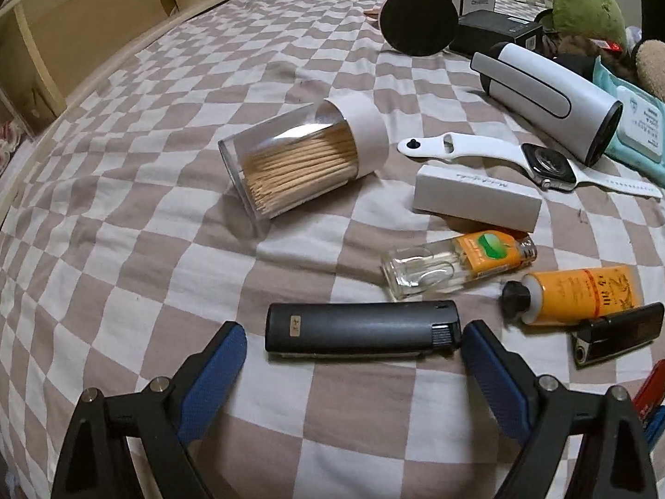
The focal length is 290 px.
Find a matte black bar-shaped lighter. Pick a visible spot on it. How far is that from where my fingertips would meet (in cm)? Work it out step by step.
Where the fingertips would meet: at (352, 319), depth ≈ 13.1 cm
Matte black bar-shaped lighter: at (372, 328), depth ≈ 10.5 cm
Ahead = object depth − fingertip depth = 10.5 − 13.1 = -2.6 cm
Right of the fingertips ≈ 0.8 cm
Down from the fingertips ≈ -0.3 cm
Total distance = √(ahead² + right² + down²) = √((-2.6)² + 0.8² + (-0.3)²) = 2.7 cm
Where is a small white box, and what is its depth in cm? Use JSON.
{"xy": [465, 194], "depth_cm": 12.9}
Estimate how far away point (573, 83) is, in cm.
14.3
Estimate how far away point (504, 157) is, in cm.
16.0
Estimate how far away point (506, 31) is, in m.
0.222
